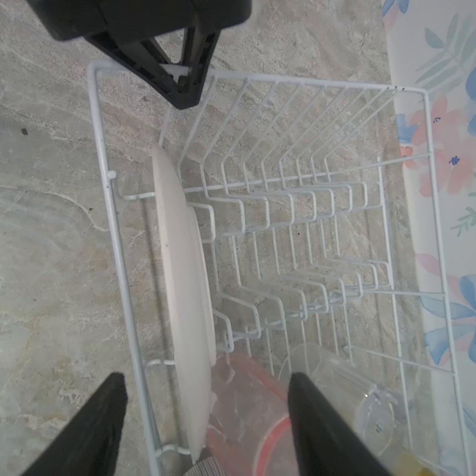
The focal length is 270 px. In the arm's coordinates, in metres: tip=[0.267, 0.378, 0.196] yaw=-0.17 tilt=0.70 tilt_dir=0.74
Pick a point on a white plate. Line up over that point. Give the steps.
White plate: at (183, 293)
Going straight down, the gripper lands at: (113, 302)
Error right in the picture: about 0.003 m
Error up in the picture: about 0.027 m
Picture right, in the arm's axes = (cos(yaw), sin(yaw)) = (cos(-0.17), sin(-0.17)) = (0.986, -0.169)
Picture up, in the arm's axes = (-sin(yaw), cos(yaw)) = (0.169, 0.986)
Move = error right * picture right + error up * picture up = 0.003 * (0.986, -0.169) + 0.027 * (0.169, 0.986) = (0.008, 0.026) m
New position = tip + move = (0.267, 0.378) + (0.008, 0.026) = (0.275, 0.404) m
Length of the move = sqrt(0.008^2 + 0.026^2) = 0.027 m
Lined up already (within 0.02 m)? 0.027 >= 0.02, so no
